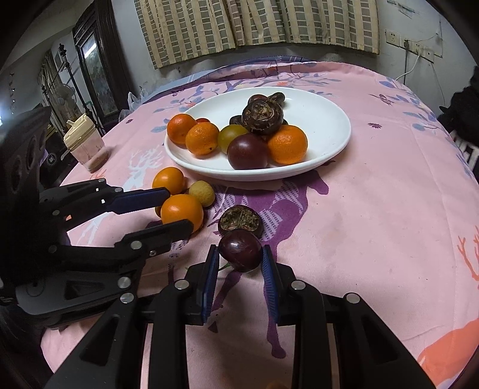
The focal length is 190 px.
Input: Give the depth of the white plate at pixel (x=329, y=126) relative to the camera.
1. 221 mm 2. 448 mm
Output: 1
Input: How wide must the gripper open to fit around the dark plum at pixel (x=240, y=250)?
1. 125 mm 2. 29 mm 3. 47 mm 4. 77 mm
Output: 2
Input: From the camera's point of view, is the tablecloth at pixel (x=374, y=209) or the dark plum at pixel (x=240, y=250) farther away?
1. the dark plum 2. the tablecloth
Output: 2
